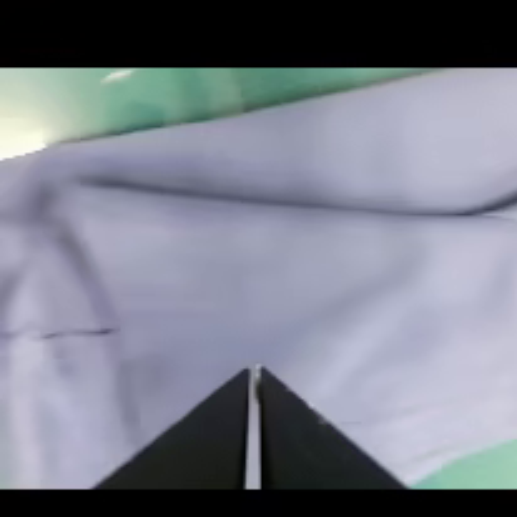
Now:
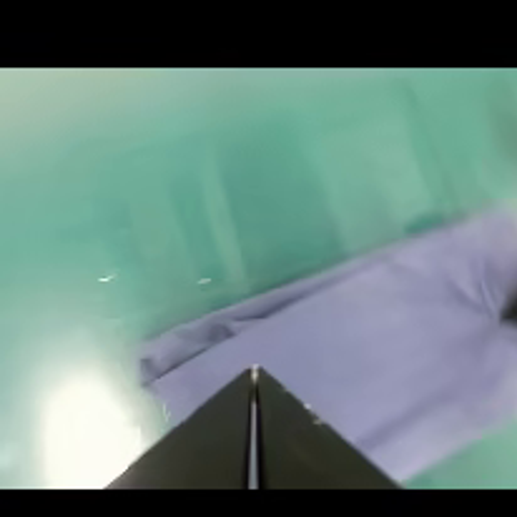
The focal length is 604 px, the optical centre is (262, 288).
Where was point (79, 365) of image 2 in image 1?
out of view
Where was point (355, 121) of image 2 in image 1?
out of view
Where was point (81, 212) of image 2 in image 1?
out of view
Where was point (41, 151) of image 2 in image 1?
out of view
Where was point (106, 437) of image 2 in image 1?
out of view
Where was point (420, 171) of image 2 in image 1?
out of view
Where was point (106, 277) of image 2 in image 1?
out of view
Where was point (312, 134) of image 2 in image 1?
out of view
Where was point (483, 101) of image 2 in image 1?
out of view
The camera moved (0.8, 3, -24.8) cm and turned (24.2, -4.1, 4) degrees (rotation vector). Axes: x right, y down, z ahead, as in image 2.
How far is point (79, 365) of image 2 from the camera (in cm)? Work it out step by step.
Same point in image 1: out of view, so can't triangulate
Depth by eye ≈ 47.2 cm
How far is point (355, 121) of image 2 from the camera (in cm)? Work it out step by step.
Same point in image 1: out of view, so can't triangulate
Depth by eye ≈ 54.4 cm
